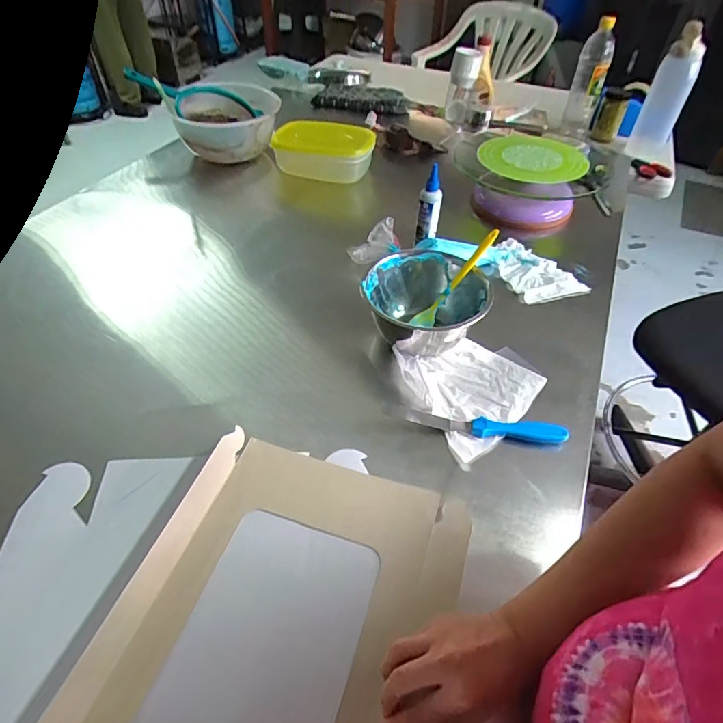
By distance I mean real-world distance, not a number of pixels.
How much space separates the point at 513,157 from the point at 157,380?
2.601 feet

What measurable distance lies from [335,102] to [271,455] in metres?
1.156

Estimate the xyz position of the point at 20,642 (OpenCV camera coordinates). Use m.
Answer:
(-0.304, 0.250, 0.413)

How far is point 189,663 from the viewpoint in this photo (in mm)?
410

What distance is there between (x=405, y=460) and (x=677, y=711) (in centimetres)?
33.9

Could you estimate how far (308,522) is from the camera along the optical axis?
0.486m

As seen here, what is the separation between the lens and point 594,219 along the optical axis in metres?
0.894

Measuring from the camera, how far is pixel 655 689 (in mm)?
238

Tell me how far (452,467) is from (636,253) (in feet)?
6.511

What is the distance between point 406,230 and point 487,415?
0.628 m

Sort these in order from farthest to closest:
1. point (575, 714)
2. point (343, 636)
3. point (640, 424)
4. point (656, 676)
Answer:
point (640, 424), point (343, 636), point (575, 714), point (656, 676)

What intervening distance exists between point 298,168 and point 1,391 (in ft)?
2.302

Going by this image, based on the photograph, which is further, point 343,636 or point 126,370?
point 126,370

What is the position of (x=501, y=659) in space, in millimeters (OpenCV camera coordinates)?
(106, 225, 349)

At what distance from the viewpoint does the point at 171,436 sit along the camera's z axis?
27.34 inches

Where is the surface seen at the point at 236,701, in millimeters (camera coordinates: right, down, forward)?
(-109, 294, 400)

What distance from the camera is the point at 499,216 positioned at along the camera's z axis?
0.920 meters

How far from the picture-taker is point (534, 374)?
0.630 metres

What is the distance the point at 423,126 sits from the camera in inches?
55.91

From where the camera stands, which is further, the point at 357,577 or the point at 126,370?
the point at 126,370

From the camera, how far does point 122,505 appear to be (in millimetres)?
500

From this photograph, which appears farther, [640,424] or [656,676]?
[640,424]

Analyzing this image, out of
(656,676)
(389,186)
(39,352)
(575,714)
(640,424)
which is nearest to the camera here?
(656,676)
